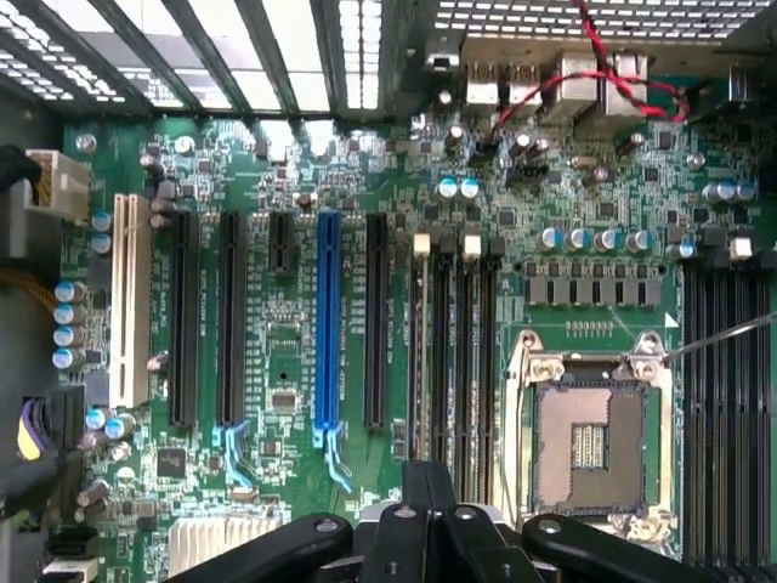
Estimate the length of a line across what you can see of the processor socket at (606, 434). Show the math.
Real size ~ 7.9 cm
Opposite edges: (505, 433), (674, 435)
Size in the image = sqrt((674 - 505)**2 + (435 - 433)**2) = 169 px
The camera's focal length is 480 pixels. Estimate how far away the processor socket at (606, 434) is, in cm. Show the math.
Depth = focal length * real size / size in the image = 480 * 7.9 / 169 = 22.4 cm
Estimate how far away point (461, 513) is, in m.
0.101
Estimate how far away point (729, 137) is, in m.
0.220
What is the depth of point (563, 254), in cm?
21.5
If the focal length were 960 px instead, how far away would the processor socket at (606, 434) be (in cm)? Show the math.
Depth = focal length * real size / size in the image = 960 * 7.9 / 169 = 44.9 cm
